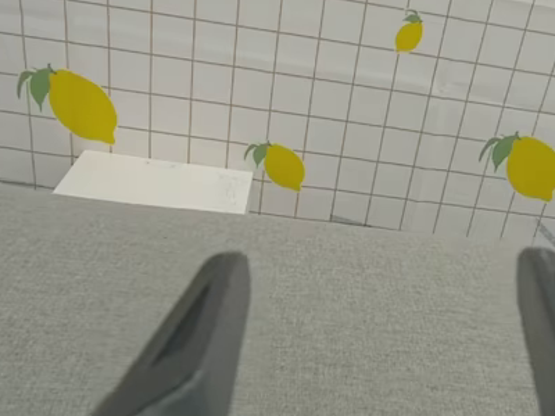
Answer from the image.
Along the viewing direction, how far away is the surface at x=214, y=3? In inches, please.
Estimated at 31.0 in.
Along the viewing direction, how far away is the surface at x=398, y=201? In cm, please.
Approximately 90.3 cm.
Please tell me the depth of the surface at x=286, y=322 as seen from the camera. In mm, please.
About 294 mm from the camera.
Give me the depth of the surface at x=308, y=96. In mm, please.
Approximately 837 mm.
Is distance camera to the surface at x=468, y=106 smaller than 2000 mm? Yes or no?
yes
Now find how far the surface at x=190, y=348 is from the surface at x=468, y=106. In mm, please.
Roughly 800 mm.
